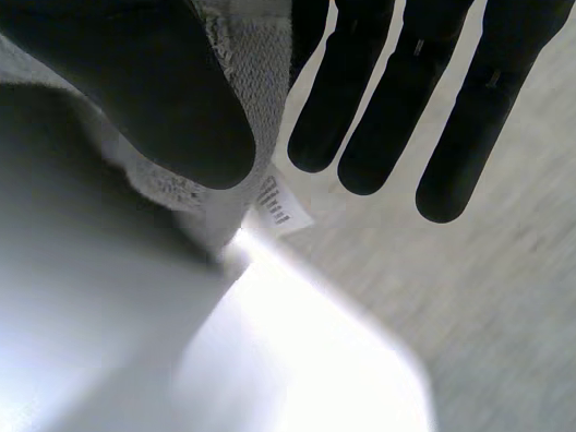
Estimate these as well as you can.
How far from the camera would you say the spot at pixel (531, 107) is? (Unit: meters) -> About 0.465 meters from the camera.
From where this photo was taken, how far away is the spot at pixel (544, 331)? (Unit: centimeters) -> The spot at pixel (544, 331) sits about 51.0 centimeters away.
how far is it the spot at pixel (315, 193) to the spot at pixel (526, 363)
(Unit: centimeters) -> Straight line: 33.8 centimeters.
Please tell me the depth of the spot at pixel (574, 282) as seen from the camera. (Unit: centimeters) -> It's about 49.1 centimeters away.
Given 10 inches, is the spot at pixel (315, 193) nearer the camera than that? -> No
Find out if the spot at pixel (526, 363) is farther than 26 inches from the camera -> No
